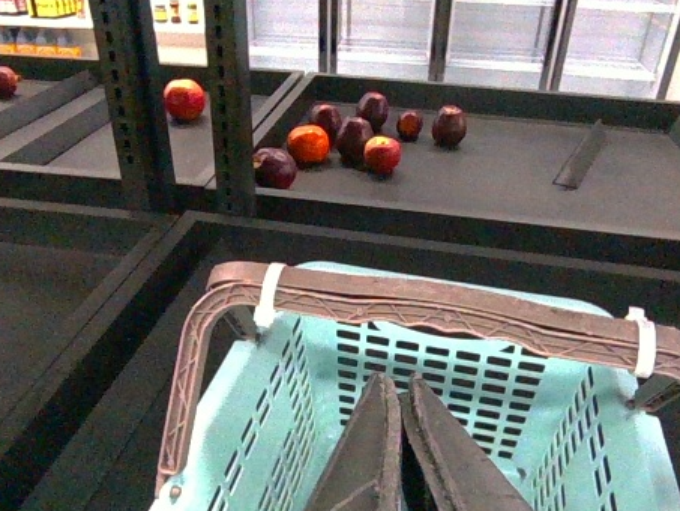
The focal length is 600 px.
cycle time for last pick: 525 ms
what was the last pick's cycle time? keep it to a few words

525 ms

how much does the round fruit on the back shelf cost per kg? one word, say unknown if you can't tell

Unknown

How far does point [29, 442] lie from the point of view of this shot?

52.6 cm

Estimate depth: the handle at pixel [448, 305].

30.5 cm

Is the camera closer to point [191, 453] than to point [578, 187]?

Yes

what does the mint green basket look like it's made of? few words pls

Molded plastic

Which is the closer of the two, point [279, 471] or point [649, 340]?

Point [649, 340]

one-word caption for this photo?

Produce

